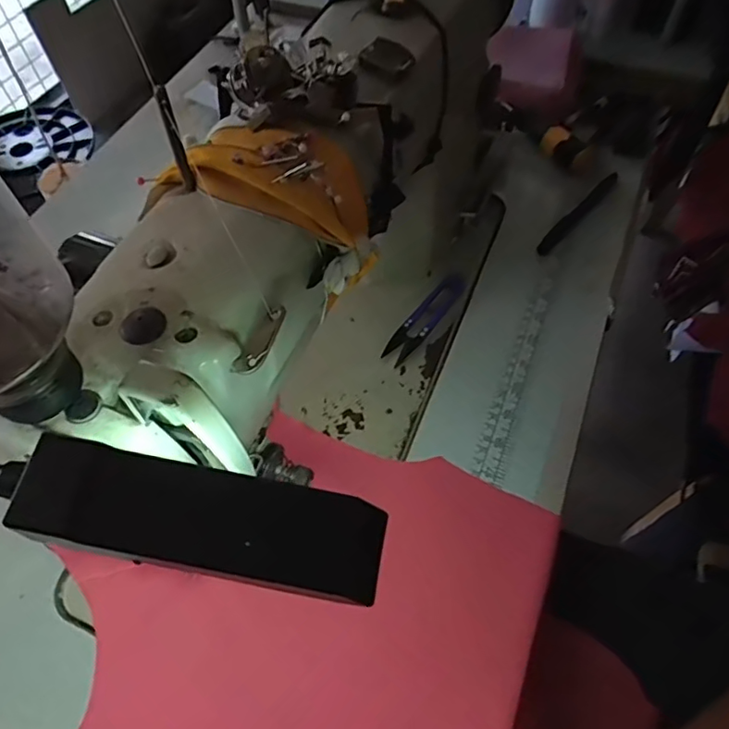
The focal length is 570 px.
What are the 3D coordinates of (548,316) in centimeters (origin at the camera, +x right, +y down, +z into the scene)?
(15.3, -4.0, 48.0)

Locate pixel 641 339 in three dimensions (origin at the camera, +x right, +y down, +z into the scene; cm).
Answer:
(57.5, -5.3, 119.3)

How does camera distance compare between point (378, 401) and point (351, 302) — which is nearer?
point (378, 401)

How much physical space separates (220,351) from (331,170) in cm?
11.3

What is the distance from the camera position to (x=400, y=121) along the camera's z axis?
0.284 m

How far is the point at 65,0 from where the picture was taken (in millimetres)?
1655

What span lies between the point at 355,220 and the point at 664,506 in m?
0.761

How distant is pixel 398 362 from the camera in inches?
18.17

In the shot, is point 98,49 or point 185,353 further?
point 98,49

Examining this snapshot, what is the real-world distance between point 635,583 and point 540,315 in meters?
0.263

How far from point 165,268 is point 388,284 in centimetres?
29.3

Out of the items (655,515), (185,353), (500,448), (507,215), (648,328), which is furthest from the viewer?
(648,328)

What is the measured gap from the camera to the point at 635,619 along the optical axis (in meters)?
0.512

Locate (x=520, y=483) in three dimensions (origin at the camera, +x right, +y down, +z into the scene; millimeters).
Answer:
(110, 84, 405)

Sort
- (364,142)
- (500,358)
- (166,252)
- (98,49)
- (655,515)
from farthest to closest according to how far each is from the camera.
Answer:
(98,49)
(655,515)
(500,358)
(364,142)
(166,252)

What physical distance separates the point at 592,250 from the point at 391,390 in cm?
23.4

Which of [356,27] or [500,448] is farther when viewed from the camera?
[500,448]

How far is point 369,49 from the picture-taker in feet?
1.028

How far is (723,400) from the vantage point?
772mm

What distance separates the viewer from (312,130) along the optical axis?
279mm

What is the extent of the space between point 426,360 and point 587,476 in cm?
80.0

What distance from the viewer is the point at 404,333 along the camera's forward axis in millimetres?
477

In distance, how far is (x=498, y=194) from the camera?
562mm
